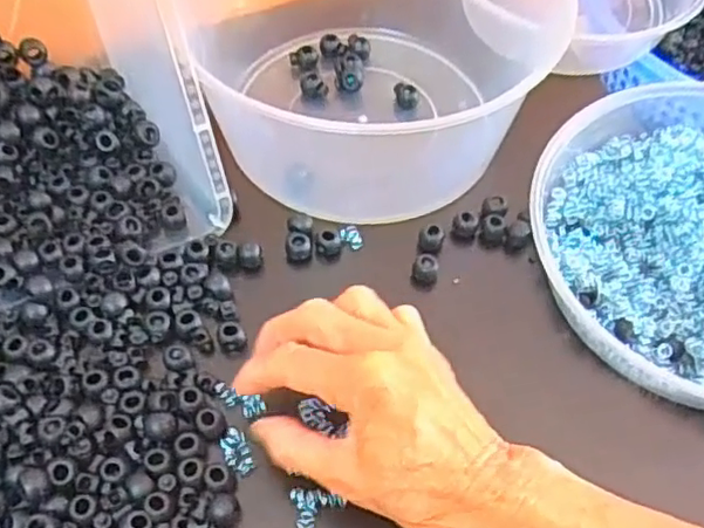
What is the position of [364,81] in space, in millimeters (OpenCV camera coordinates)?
(11, -125, 516)

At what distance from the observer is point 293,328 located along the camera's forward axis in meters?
0.325

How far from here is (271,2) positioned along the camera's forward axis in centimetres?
49.0

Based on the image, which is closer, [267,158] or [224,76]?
[267,158]

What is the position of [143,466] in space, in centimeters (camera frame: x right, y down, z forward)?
(-10.3, 10.2, 33.1)

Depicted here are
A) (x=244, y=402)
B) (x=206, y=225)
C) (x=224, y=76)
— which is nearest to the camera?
(x=244, y=402)

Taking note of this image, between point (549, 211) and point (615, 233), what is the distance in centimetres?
4.3

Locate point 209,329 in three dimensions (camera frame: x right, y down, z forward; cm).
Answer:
(-7.9, 3.8, 38.3)

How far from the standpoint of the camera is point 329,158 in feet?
1.473

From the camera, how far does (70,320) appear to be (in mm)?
382

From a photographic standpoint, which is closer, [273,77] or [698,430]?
[698,430]

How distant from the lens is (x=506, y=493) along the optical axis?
0.882 feet

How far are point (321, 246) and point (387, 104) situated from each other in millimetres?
141

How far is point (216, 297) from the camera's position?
392 mm

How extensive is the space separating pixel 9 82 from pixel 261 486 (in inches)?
11.64

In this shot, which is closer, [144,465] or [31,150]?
[144,465]

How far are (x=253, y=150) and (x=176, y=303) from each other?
10.9cm

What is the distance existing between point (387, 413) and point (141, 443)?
0.138 meters

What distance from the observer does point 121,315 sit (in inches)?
15.15

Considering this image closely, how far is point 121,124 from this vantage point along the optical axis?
45.1 cm

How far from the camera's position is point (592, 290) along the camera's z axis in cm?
39.1

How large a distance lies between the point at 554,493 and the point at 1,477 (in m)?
0.261

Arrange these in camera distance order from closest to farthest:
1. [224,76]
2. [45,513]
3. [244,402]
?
[45,513], [244,402], [224,76]
